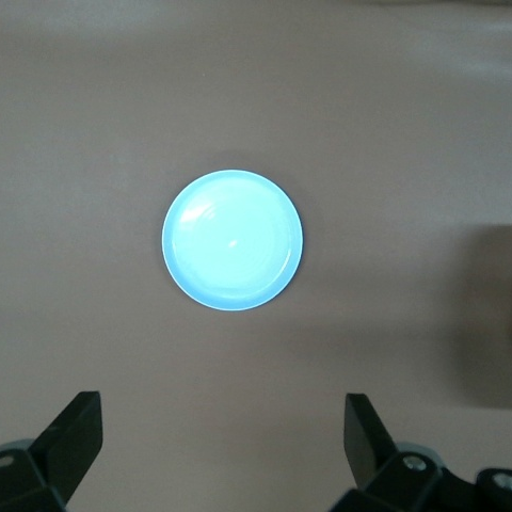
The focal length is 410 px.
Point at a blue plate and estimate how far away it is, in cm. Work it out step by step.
Location: (230, 240)
Edges: (182, 190), (282, 290)
Size in pixels = √((282 − 182)² + (290 − 190)²) = 141 px
Actual size ≈ 18.7 cm
Distance from the camera = focal length × actual size / size in pixels = 410 × 18.7 / 141 = 54.4 cm
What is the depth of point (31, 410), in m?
0.577
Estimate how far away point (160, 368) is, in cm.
57.3
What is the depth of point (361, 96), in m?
0.551
